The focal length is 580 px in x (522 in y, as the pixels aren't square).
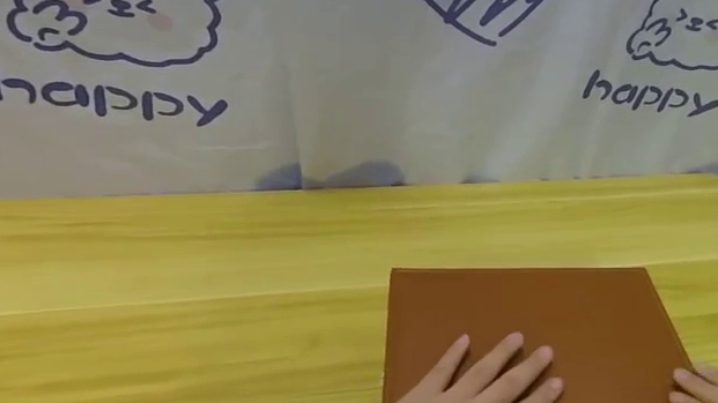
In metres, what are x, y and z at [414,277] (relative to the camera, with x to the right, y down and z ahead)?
(0.047, 0.071, 0.502)

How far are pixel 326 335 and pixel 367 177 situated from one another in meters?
0.264

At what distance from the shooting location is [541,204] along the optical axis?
0.683 metres

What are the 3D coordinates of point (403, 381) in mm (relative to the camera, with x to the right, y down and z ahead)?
(32, 136, 416)

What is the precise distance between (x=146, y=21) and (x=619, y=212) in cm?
55.5

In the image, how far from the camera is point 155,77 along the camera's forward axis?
64.4 centimetres

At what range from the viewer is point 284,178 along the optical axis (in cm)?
74.7

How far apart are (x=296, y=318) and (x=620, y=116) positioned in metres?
0.468

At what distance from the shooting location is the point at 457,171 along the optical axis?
747 mm

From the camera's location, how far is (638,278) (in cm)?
47.3

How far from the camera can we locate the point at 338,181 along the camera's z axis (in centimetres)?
74.9

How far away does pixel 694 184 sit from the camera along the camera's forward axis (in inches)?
28.88

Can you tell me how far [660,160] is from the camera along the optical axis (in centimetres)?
75.2

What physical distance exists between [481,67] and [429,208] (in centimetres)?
19.2

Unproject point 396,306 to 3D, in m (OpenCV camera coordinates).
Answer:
(0.031, 0.092, 0.478)

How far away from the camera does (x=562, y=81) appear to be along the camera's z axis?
644mm
